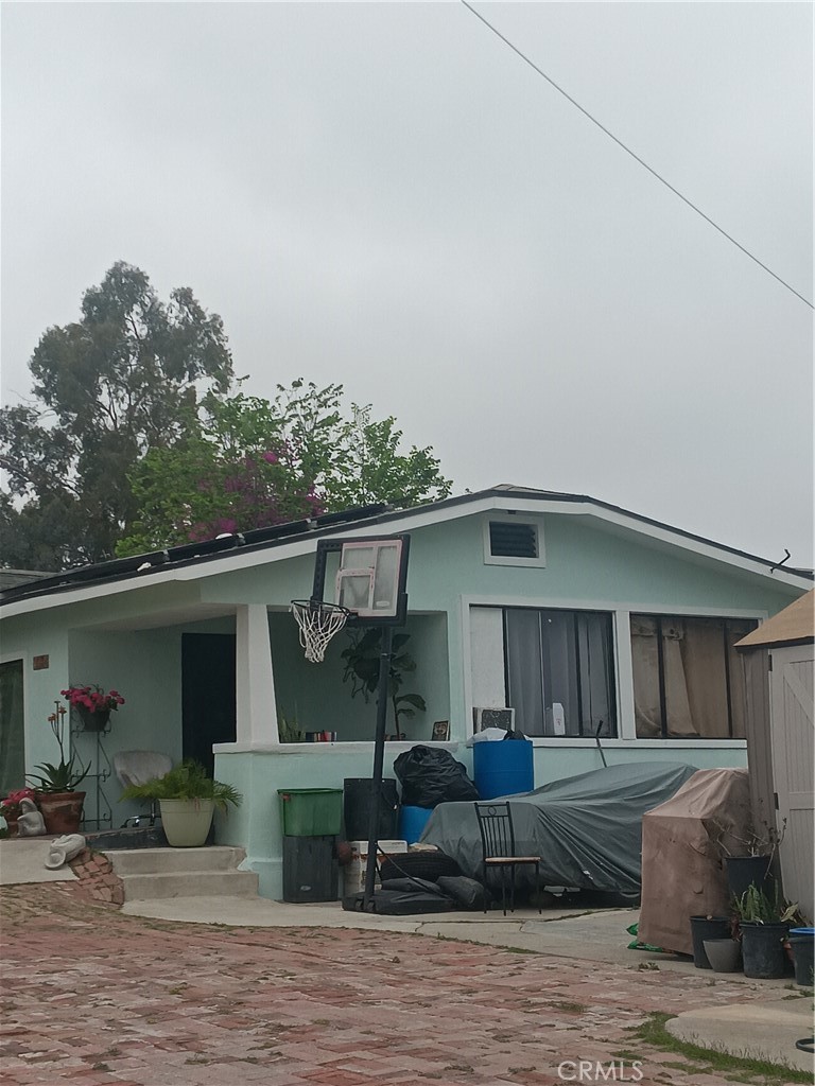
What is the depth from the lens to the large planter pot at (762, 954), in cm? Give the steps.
Edges: (765, 923), (765, 979)
Physical size across the view: about 33.9 cm
Size in the image = 979 - 923 = 56 px
Focal length: about 1380 px
Depth = focal length * physical size / size in the image = 1380 * 33.9 / 56 = 835.4 cm
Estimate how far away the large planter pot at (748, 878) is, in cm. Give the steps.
Edges: (726, 877), (774, 877)
Physical size across the view: about 30.4 cm
Size in the image = 774 - 726 = 48 px
Depth = focal length * physical size / size in the image = 1380 * 30.4 / 48 = 874.0 cm
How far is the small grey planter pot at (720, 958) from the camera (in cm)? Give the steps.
Edges: (705, 954), (741, 954)
Physical size across the view: about 22.1 cm
Size in the image = 741 - 705 = 36 px
Depth = focal length * physical size / size in the image = 1380 * 22.1 / 36 = 847.2 cm
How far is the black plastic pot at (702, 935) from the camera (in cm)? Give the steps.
Edges: (704, 916), (704, 969)
Physical size across the view: about 33.6 cm
Size in the image = 969 - 916 = 53 px
Depth = focal length * physical size / size in the image = 1380 * 33.6 / 53 = 874.9 cm
